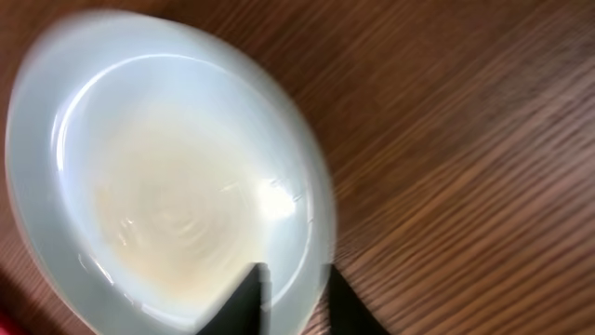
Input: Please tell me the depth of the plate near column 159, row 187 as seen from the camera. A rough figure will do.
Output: 7 inches
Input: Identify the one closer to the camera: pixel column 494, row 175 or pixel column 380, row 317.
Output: pixel column 494, row 175
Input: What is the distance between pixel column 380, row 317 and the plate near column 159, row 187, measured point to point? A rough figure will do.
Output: 6 inches
